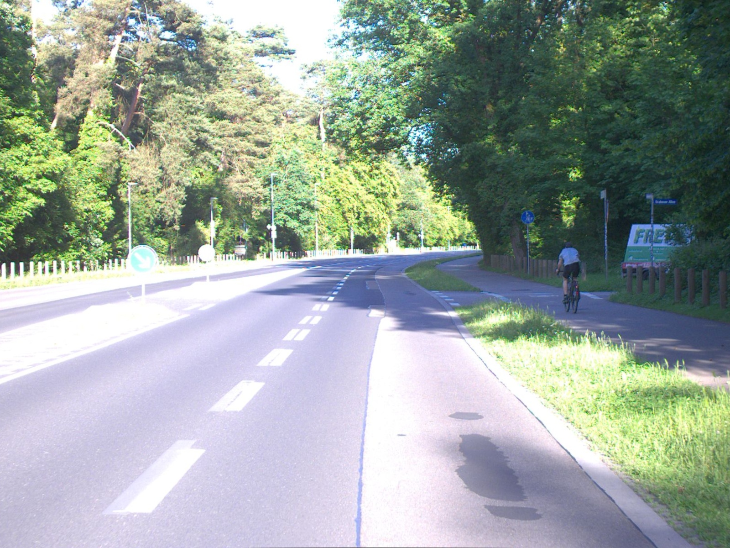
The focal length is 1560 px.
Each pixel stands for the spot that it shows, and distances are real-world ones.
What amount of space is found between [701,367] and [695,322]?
1034 cm

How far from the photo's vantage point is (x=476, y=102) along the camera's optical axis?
76677 millimetres

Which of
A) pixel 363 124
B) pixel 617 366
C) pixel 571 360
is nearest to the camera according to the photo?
pixel 617 366

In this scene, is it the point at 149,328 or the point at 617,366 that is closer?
the point at 617,366

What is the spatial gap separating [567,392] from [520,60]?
57.7 m

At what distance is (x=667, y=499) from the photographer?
383 inches

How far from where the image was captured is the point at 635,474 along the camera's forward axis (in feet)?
35.5

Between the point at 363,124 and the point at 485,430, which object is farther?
the point at 363,124

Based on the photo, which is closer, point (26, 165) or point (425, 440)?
point (425, 440)

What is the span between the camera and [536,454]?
1177cm

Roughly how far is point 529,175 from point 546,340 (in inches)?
2042

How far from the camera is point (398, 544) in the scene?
26.7 feet

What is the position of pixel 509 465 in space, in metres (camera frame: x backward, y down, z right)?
(-11.19, 1.36, 1.04)

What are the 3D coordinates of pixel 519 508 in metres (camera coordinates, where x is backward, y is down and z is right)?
(-9.32, 1.39, 0.92)

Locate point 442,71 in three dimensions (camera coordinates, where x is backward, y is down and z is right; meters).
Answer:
(-72.74, -9.37, 3.61)

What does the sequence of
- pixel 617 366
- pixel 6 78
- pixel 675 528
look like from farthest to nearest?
pixel 6 78
pixel 617 366
pixel 675 528

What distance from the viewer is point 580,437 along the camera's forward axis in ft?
42.2

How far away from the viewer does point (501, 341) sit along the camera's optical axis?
25.4 m

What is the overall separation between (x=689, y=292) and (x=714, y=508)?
28405 mm

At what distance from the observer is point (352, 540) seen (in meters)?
8.06

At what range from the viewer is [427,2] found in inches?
2951

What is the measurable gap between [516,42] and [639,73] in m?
13.2

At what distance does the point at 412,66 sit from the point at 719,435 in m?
66.8
